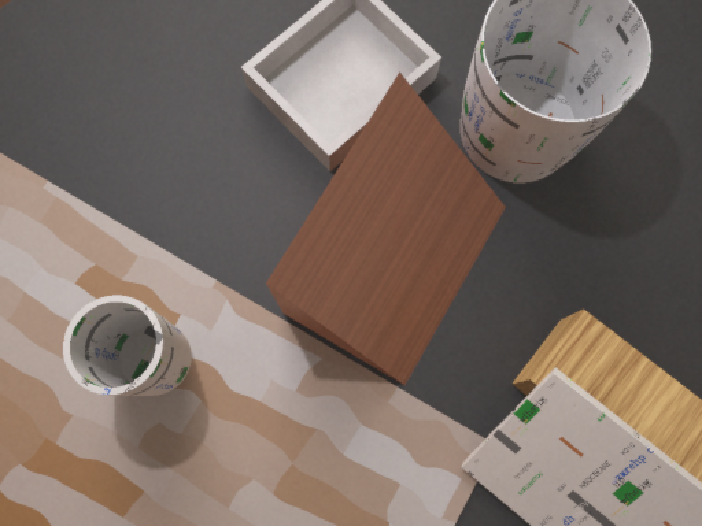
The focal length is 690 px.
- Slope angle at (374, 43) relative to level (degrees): 0 degrees
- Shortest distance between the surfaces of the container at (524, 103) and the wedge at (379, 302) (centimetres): 1.2 cm
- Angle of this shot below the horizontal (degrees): 77 degrees
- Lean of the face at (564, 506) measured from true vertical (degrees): 52 degrees
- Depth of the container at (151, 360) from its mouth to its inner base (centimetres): 7.6 cm
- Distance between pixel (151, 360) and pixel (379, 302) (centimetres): 15.2 cm
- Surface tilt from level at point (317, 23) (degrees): 88 degrees
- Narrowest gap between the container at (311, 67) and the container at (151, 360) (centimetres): 14.7 cm
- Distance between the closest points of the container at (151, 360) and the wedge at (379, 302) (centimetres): 6.1 cm
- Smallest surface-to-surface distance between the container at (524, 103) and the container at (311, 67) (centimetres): 2.5 cm
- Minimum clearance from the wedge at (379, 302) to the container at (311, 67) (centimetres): 1.2 cm
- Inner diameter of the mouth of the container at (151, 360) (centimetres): 4.6 cm
